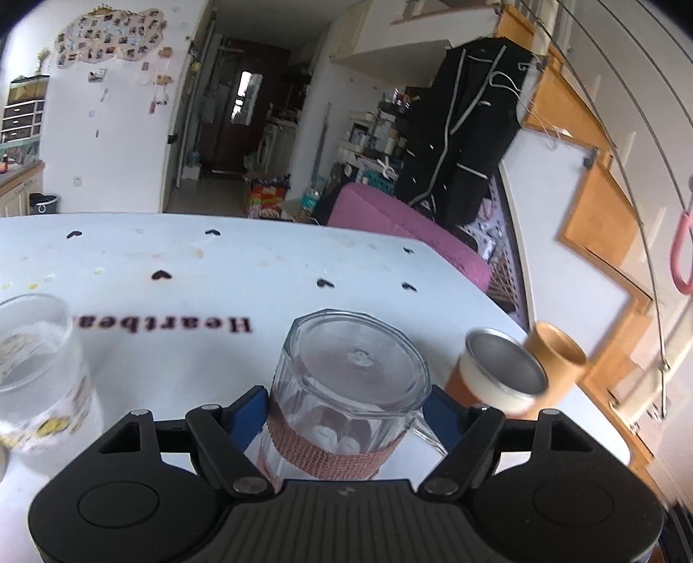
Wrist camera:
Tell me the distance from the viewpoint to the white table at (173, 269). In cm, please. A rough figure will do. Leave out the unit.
39
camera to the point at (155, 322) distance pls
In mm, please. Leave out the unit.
299
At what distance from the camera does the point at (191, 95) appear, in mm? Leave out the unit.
2267
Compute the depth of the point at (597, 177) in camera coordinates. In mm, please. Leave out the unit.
528
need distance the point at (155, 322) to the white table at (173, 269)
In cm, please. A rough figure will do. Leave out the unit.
12
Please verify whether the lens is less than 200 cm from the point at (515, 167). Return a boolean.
true
